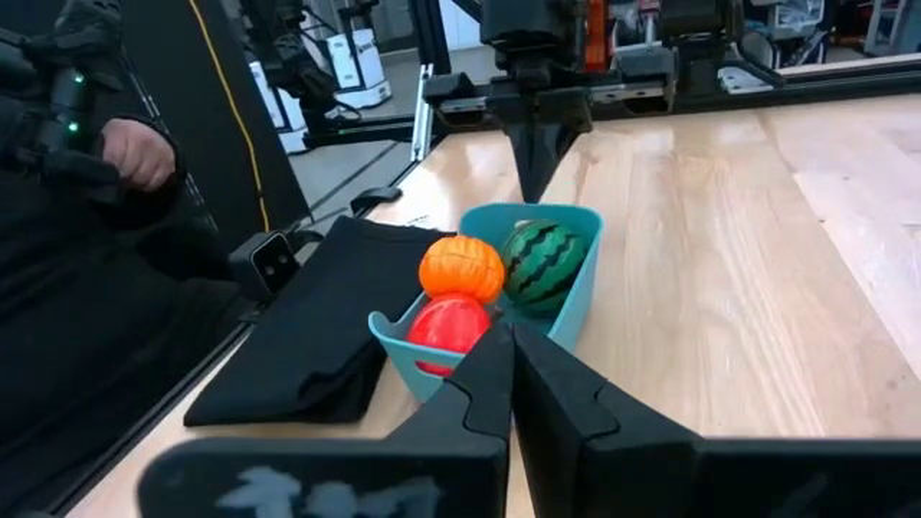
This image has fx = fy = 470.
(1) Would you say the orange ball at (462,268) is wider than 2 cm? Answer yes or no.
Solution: Yes
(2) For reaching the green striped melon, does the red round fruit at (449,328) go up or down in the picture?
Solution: up
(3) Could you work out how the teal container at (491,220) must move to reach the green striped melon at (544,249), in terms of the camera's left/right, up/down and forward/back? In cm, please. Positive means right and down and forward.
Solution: (+2.9, +2.2, -4.7)
